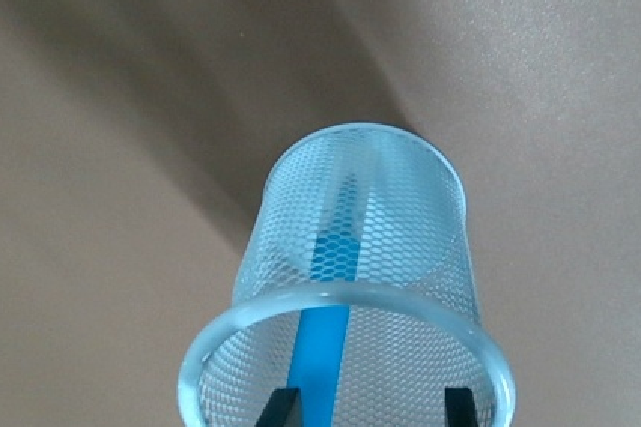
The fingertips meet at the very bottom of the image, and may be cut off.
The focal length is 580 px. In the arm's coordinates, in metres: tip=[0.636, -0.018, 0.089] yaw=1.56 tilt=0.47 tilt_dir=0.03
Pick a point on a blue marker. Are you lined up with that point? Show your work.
Blue marker: at (318, 363)
Going straight down, the gripper lands at: (375, 231)
Error right in the image ≈ -0.015 m
Error up in the image ≈ 0.009 m (measured parallel to the ground, though from here the point appears below the landing spot)
Image right, in the arm's axes = (cos(yaw), sin(yaw)) = (cos(1.56), sin(1.56)) = (0.011, 1.000)
Image up, in the arm's axes = (-sin(yaw), cos(yaw)) = (-1.000, 0.011)
Move = error right × image right + error up × image up = -0.015 × (0.011, 1.000) + 0.009 × (-1.000, 0.011) = (-0.009, -0.015) m
New position = tip + move = (0.636, -0.018) + (-0.009, -0.015) = (0.627, -0.033) m
Length of the move = √((-0.009)² + (-0.015)²) = 0.017 m
Lined up (within 0.02 m)? 0.017 < 0.02, so yes
